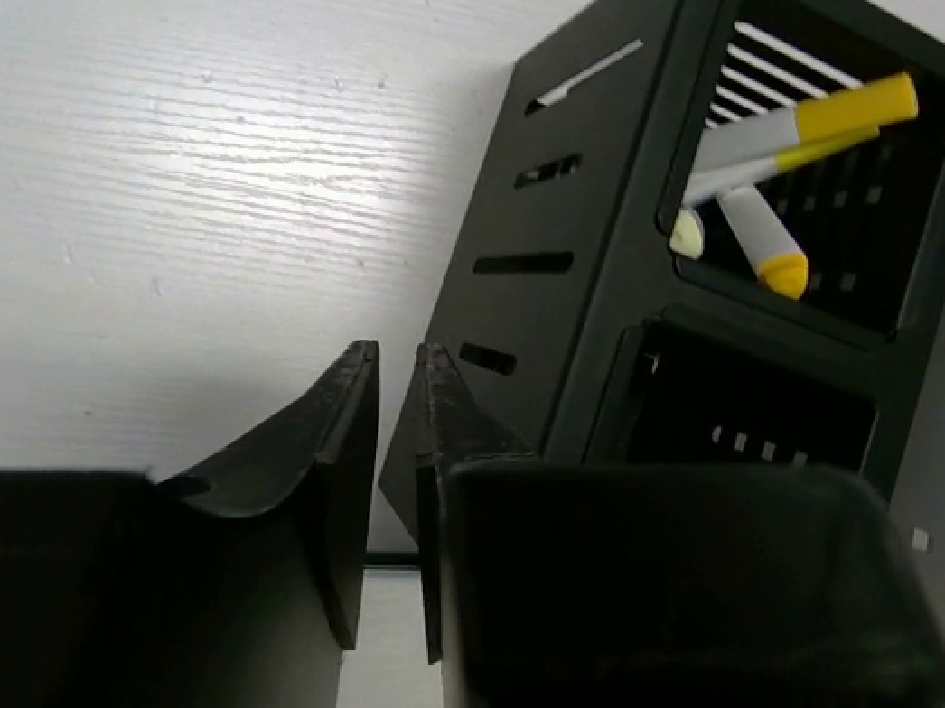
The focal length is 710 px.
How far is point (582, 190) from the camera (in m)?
0.20
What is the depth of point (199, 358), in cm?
27.4
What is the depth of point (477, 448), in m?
0.09
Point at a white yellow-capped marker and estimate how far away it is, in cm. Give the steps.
Position in the image: (774, 255)
Endpoints: (744, 255), (786, 230)
Apparent size = sqrt((786 - 744)^2 + (255 - 230)^2) = 49 px
Physical size ≈ 1.4 cm
Depth = focal length * physical size / apparent size = 710 * 1.4 / 49 = 20.3 cm
